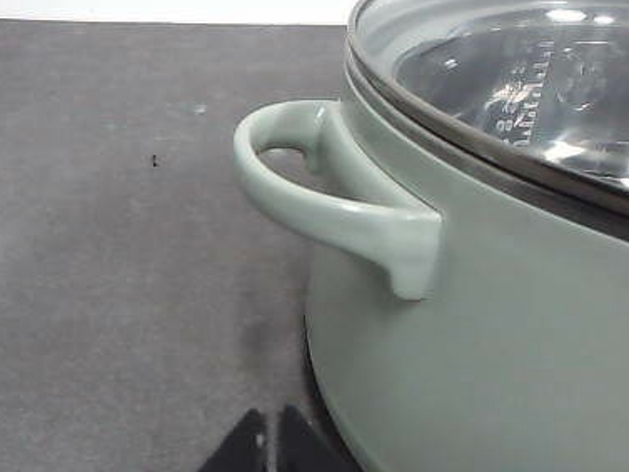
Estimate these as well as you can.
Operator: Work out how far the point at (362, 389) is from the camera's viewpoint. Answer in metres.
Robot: Somewhere near 0.228 metres.
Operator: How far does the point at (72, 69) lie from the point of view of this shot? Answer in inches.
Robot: The point at (72, 69) sits about 23.7 inches away.
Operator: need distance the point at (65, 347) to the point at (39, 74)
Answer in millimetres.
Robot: roughly 337 millimetres
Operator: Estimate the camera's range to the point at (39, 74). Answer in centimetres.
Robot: About 58.6 centimetres from the camera.
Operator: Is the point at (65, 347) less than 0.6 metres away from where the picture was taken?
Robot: yep
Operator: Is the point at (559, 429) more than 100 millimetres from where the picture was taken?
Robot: yep
